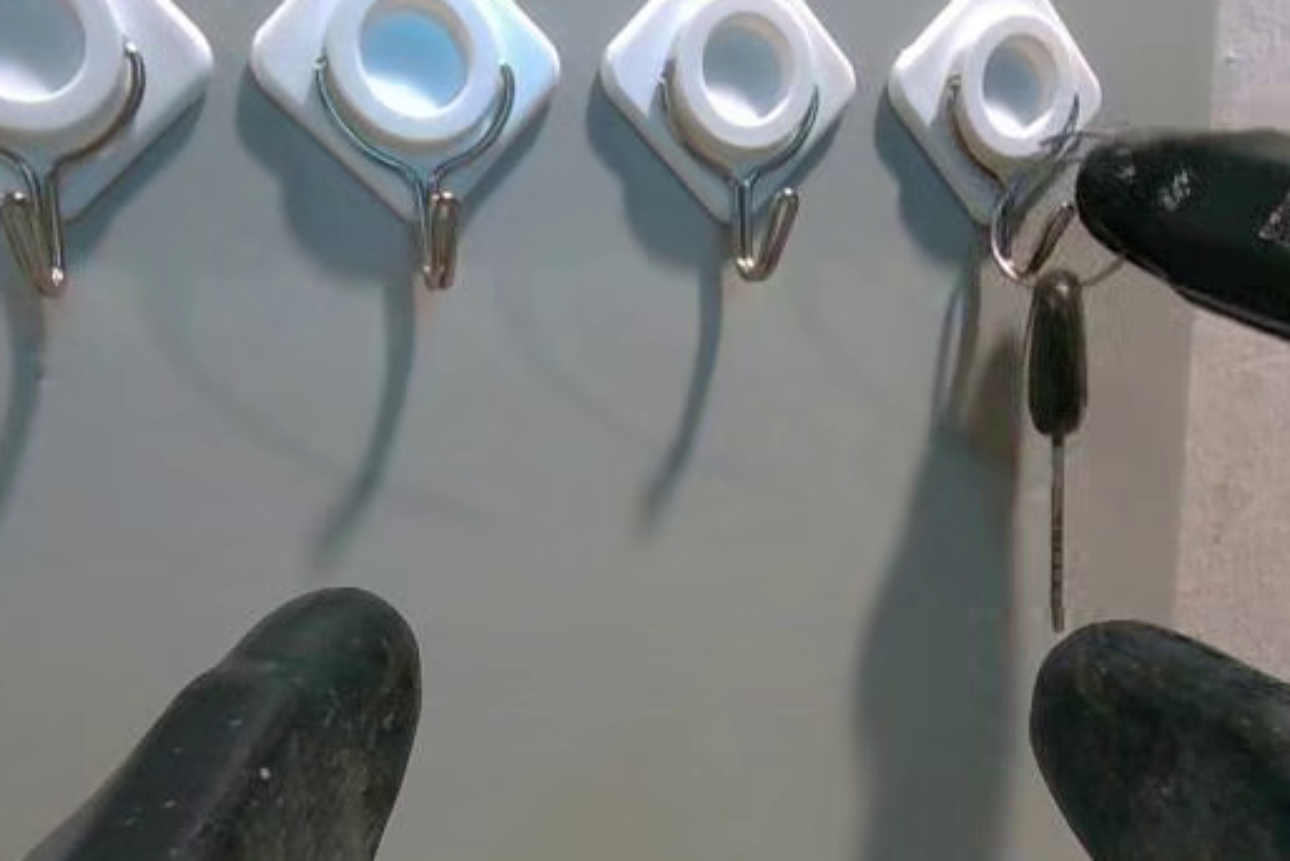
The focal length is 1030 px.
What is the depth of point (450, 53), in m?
0.173
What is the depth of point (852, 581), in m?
0.225
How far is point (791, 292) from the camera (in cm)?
20.7
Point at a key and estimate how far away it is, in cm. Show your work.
Position in the image: (1057, 342)
Opposite edges: (1056, 272), (1056, 631)
Apparent size = 631 - 272 = 359 px
Real size ≈ 8.4 cm
Depth = focal length · real size / apparent size = 1030 · 8.4 / 359 = 24.1 cm
